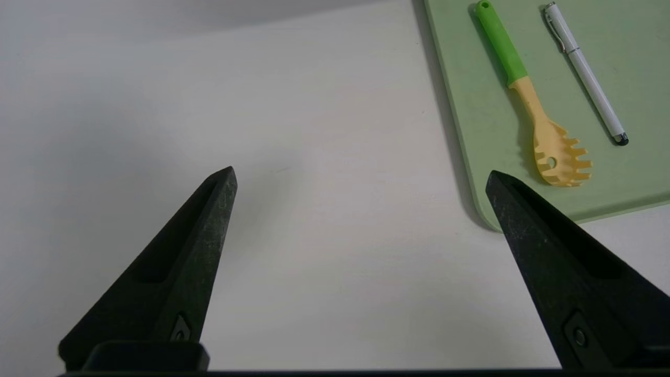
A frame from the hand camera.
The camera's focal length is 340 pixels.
### How far away from the viewer does the surface at x=337, y=226 sit?
A. 55.0 centimeters B. 19.4 centimeters C. 38.8 centimeters D. 27.4 centimeters
D. 27.4 centimeters

### Of the two, the surface at x=164, y=69 and the surface at x=581, y=334, which one is farther back?
A. the surface at x=581, y=334 B. the surface at x=164, y=69
B. the surface at x=164, y=69

### Report the depth value at the surface at x=110, y=163.
A. 5.8 centimeters B. 12.6 centimeters C. 2.7 centimeters D. 27.3 centimeters
D. 27.3 centimeters

